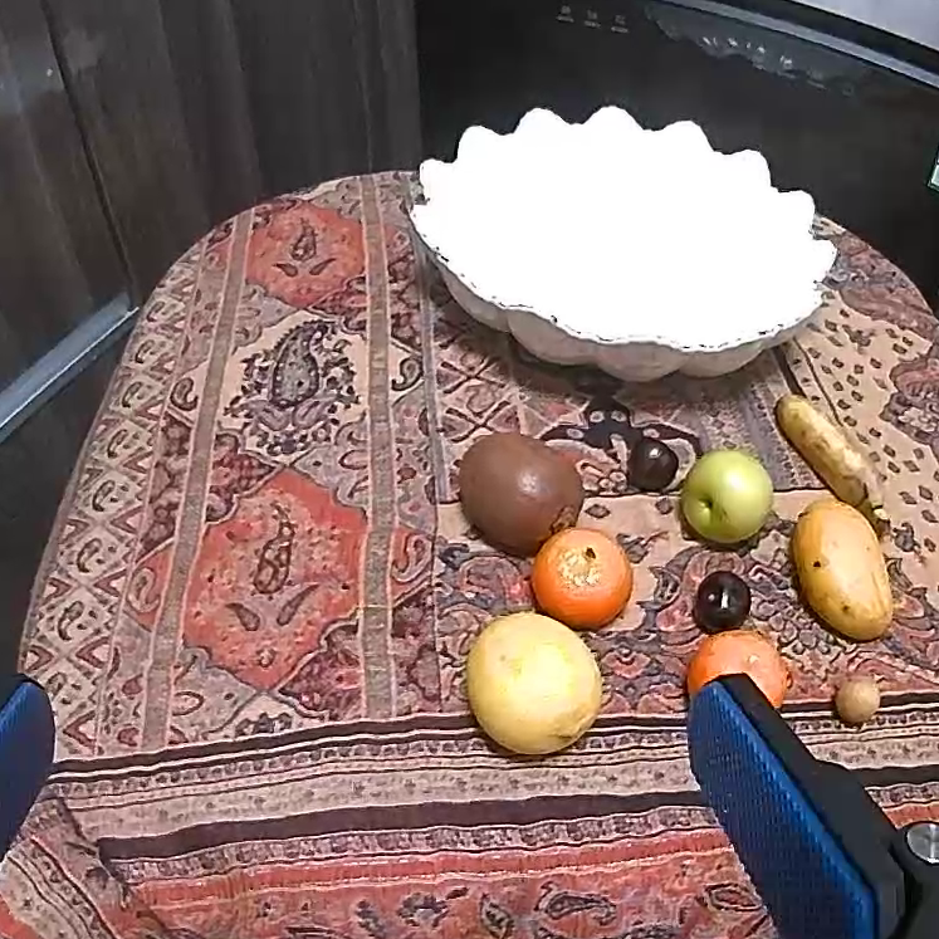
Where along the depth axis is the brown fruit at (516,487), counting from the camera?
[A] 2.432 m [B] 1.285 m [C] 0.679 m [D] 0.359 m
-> [D]
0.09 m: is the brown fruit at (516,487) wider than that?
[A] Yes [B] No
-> [B]
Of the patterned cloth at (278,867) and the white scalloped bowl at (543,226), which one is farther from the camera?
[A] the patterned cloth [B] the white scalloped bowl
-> [B]
